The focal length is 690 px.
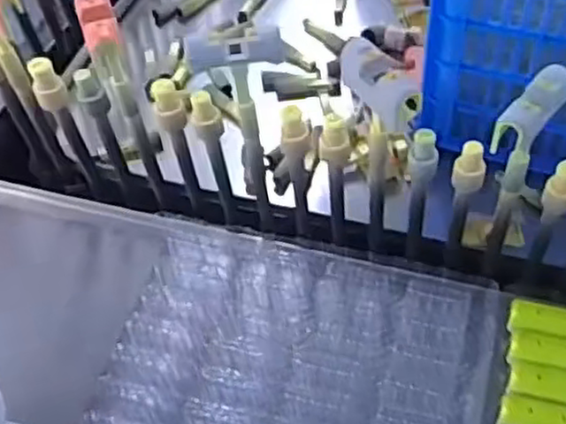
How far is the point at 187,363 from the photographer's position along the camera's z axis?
0.668 meters

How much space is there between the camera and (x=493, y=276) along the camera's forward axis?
665 mm

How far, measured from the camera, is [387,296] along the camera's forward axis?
68.3 centimetres

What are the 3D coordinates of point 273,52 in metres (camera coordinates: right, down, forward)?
(-0.005, -0.123, 0.556)

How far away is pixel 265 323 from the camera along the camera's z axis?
0.683m

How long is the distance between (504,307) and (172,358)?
0.323 meters

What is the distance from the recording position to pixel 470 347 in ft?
2.135

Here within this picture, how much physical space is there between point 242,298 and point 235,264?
41 mm

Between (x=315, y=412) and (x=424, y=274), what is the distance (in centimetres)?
17.4

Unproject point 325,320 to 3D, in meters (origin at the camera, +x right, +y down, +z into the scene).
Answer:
(0.042, 0.107, 0.679)

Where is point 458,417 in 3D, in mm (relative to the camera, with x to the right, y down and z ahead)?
(162, 190, 613)

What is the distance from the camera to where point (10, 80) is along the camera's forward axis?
2.312 feet

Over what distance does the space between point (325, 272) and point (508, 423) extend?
238 mm

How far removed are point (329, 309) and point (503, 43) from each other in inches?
12.61

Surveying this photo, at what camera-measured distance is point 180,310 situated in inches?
27.25

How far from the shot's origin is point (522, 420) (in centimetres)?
56.7

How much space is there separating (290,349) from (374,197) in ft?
0.549

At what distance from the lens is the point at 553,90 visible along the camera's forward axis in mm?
493
